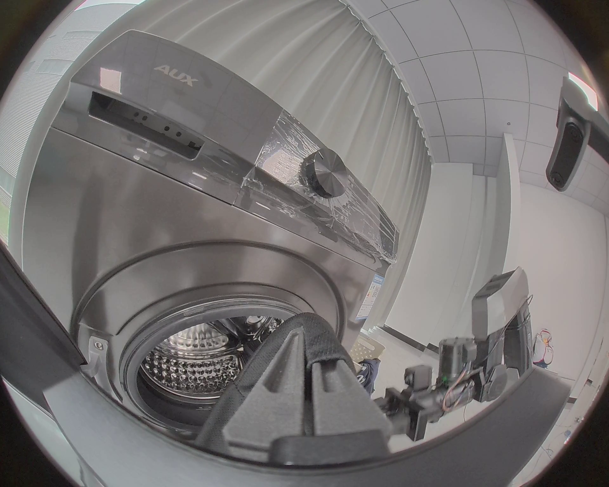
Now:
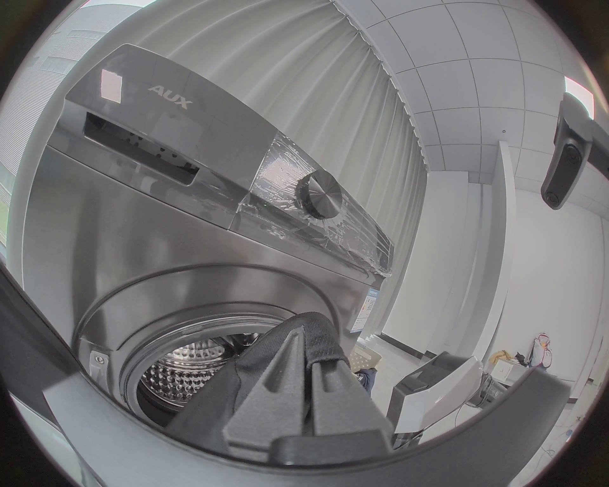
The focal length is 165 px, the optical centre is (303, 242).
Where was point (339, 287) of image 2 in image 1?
[345, 272]
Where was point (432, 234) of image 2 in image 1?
[436, 225]
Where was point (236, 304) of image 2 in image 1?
[240, 285]
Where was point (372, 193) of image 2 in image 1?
[376, 183]
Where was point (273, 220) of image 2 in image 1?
[279, 197]
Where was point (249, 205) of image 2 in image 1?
[253, 180]
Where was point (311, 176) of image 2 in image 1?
[316, 154]
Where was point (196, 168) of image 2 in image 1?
[200, 145]
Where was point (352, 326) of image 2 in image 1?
[356, 313]
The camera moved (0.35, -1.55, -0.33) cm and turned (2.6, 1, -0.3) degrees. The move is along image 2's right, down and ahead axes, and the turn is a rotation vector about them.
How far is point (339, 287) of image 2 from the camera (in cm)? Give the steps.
Same point in image 1: (345, 272)
Lens distortion: small
Corrected for the turn = (345, 272) rotated by (-2.6, -1, 0.3) degrees = (342, 280)
Shift in y = 280 - 287 = -7 px, too small to triangulate
Depth by eye: about 26.6 cm
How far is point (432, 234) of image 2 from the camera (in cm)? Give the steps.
Same point in image 1: (436, 225)
Lens distortion: too large to triangulate
Depth by eye: about 201.6 cm
